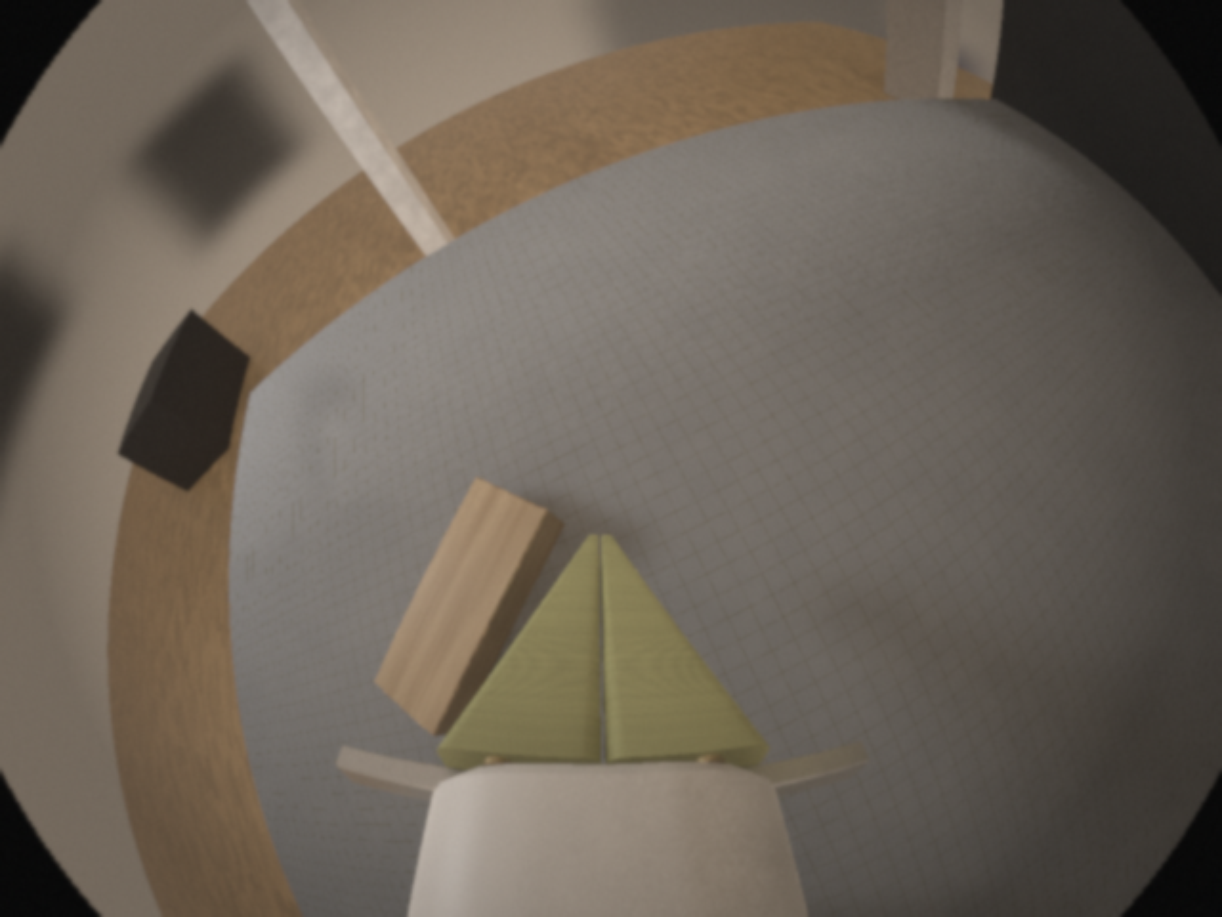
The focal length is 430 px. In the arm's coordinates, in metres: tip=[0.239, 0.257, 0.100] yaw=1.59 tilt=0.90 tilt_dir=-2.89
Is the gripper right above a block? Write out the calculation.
Block: at (466, 604)
Going straight down, the gripper lands at: (627, 571)
Offset right in the picture ≈ -0.065 m
Offset up in the picture ≈ -0.017 m
Picture right, in the arm's axes = (cos(yaw), sin(yaw)) = (cos(1.59), sin(1.59)) = (-0.019, 1.000)
Picture up, in the arm's axes = (-sin(yaw), cos(yaw)) = (-1.000, -0.019)
Move = offset right × picture right + offset up × picture up = -0.065 × (-0.019, 1.000) + (-0.017) × (-1.000, -0.019) = (0.018, -0.065) m
Goal = tip + move = (0.239, 0.257) + (0.018, -0.065) = (0.257, 0.192) m
Distance to move = √(0.018² + (-0.065)²) = 0.067 m
Lined up (within 0.02 m)? 0.067 ≥ 0.02, so no
